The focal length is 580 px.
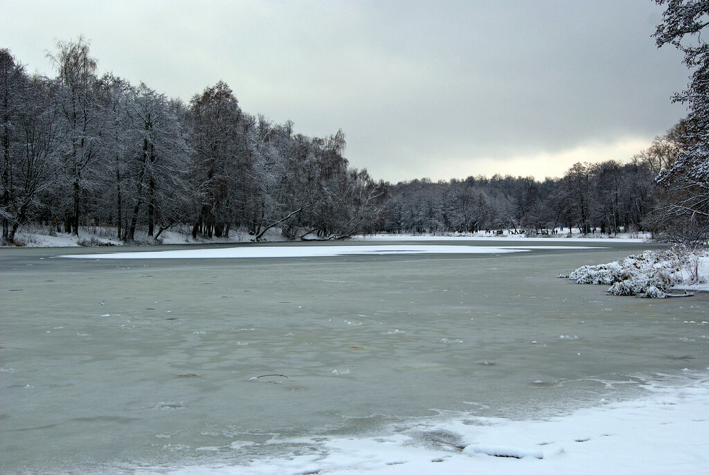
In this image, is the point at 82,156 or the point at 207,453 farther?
the point at 82,156

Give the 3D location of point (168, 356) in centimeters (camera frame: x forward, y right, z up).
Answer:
(639, -206, -133)

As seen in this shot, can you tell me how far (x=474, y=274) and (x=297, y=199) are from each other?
160 feet

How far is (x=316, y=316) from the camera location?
960 cm

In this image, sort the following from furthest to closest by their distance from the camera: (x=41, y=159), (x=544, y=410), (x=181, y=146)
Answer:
(x=181, y=146) → (x=41, y=159) → (x=544, y=410)

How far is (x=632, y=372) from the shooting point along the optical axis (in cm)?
570

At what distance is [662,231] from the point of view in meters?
16.5

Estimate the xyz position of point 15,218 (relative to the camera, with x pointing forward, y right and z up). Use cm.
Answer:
(3875, -2282, 128)

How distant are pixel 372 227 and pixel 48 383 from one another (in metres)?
69.2

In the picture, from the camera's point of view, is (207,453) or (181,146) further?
(181,146)

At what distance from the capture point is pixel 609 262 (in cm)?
2344

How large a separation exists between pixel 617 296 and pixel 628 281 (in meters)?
0.72

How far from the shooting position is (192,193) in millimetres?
50281

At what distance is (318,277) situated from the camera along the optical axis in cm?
1747

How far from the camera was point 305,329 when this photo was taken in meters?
8.30

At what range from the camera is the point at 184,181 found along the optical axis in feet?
163

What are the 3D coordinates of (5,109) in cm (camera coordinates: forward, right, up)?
(4062, -2466, 907)

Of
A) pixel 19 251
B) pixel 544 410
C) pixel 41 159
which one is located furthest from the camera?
pixel 41 159

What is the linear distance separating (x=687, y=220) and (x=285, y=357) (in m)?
13.4

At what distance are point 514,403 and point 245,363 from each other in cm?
283

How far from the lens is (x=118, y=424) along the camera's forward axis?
4070 mm

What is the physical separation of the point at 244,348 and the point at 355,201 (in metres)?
64.0
